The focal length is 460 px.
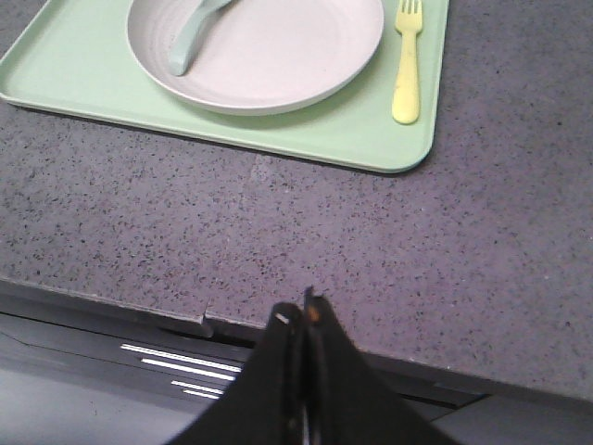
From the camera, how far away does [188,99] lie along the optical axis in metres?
0.354

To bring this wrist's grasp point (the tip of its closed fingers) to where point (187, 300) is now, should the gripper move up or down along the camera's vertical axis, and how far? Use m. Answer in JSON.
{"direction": "down", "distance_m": 0.027}

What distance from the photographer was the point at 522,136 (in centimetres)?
36.6

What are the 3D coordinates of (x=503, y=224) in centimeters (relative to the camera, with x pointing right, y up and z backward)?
(14.9, -0.9, -32.7)

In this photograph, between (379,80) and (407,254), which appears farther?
(379,80)

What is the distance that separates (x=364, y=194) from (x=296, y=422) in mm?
269

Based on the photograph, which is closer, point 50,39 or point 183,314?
point 183,314

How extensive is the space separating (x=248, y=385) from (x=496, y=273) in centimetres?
27.4

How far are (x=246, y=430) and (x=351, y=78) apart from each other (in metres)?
0.339

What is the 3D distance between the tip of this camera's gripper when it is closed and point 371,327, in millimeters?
187

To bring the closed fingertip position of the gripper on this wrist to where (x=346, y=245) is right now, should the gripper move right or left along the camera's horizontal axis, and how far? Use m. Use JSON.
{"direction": "right", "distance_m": 0.034}

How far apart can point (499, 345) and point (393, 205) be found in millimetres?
115

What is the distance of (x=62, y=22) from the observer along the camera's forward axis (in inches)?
17.14

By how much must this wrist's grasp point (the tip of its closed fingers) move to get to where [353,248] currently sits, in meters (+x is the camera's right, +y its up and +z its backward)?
(0.039, 0.006, -0.203)

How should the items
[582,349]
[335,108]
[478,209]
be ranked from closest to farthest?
1. [582,349]
2. [478,209]
3. [335,108]

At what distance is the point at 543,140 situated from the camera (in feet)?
1.193

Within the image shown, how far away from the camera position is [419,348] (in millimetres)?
286

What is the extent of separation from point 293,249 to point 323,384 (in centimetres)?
24.4

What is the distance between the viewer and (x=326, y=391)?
7.4 cm

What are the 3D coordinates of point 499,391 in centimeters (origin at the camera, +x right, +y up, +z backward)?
(13.0, -11.3, -29.0)

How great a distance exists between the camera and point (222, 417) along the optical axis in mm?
67

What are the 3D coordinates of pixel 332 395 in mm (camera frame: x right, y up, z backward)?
(6, -29, -73)

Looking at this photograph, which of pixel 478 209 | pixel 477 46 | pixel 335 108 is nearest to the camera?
pixel 478 209

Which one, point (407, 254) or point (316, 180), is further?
point (316, 180)

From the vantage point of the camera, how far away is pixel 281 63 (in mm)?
407

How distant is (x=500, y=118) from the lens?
1.233ft

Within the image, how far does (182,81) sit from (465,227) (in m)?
0.261
